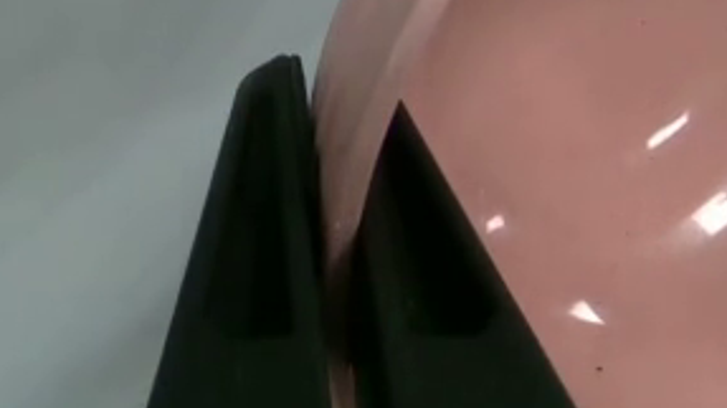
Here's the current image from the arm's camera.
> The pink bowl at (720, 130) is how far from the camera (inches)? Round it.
7 inches.
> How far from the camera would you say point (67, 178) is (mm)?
237 millimetres.
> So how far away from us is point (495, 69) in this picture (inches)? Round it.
6 inches.
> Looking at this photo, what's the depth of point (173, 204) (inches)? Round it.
12 inches.
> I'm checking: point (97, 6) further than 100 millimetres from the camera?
Yes.
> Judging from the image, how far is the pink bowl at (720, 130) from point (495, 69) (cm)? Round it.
5 centimetres.
